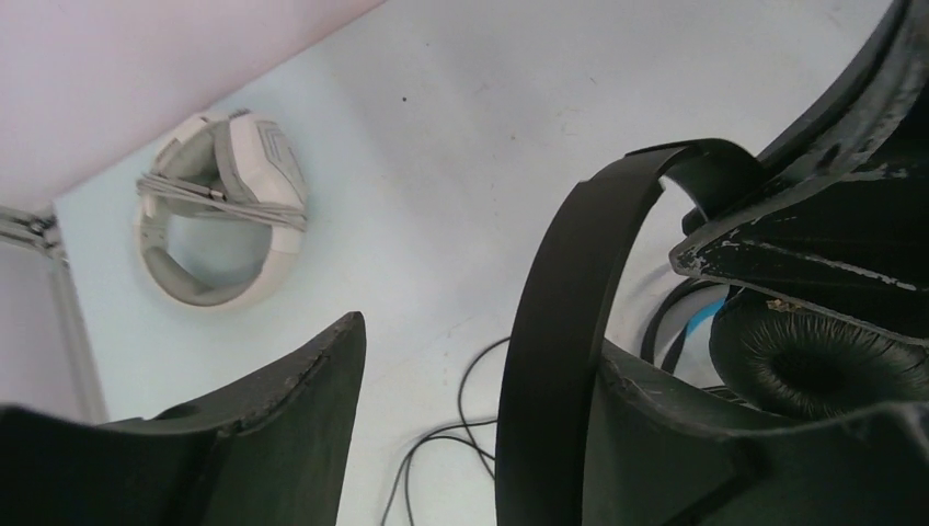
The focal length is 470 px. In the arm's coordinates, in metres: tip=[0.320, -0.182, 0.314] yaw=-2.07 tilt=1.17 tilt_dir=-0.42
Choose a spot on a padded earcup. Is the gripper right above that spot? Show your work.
Padded earcup: pixel (811, 366)
Going straight down, the gripper lands at: (521, 371)
Offset right in the picture ~ 0.118 m
Offset up in the picture ~ -0.014 m
Picture right, in the arm's axes = (cos(yaw), sin(yaw)) = (cos(-2.07), sin(-2.07)) = (-0.479, -0.878)
Picture up, in the arm's axes = (-sin(yaw), cos(yaw)) = (0.878, -0.479)
Move = offset right * picture right + offset up * picture up = 0.118 * (-0.479, -0.878) + (-0.014) * (0.878, -0.479) = (-0.069, -0.097) m
New position = tip + move = (0.320, -0.182) + (-0.069, -0.097) = (0.251, -0.279) m
Length of the move = sqrt((-0.069)**2 + (-0.097)**2) = 0.119 m
Lined up (within 0.02 m)? 0.119 >= 0.02, so no
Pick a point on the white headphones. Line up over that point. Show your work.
White headphones: pixel (224, 174)
Going straight down, the gripper lands at: (521, 371)
Offset right in the picture ~ -0.264 m
Offset up in the picture ~ 0.175 m
Picture right, in the arm's axes = (cos(yaw), sin(yaw)) = (cos(-2.07), sin(-2.07)) = (-0.479, -0.878)
Picture up, in the arm's axes = (-sin(yaw), cos(yaw)) = (0.878, -0.479)
Move = offset right * picture right + offset up * picture up = -0.264 * (-0.479, -0.878) + 0.175 * (0.878, -0.479) = (0.280, 0.148) m
New position = tip + move = (0.320, -0.182) + (0.280, 0.148) = (0.600, -0.034) m
Length of the move = sqrt(0.280**2 + 0.148**2) = 0.317 m
Already lined up (within 0.02 m)? 0.317 >= 0.02, so no
